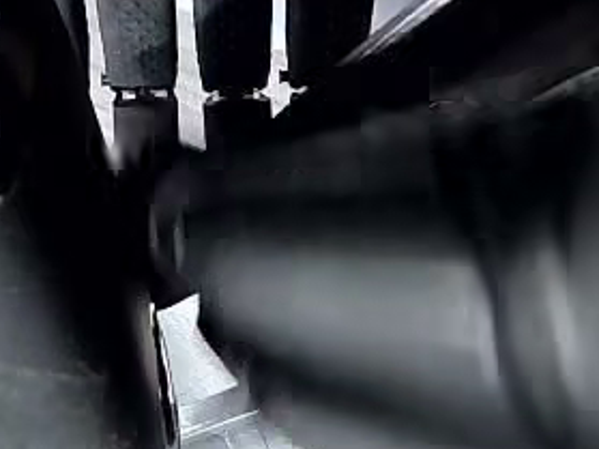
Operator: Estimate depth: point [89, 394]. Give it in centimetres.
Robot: 6.8 centimetres
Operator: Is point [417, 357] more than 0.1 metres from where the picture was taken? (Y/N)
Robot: N
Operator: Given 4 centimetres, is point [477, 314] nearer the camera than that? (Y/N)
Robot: N
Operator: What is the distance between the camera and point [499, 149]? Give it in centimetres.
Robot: 6.8 centimetres
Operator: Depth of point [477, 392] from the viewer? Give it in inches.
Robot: 2.7 inches
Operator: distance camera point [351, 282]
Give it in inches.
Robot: 2.8 inches
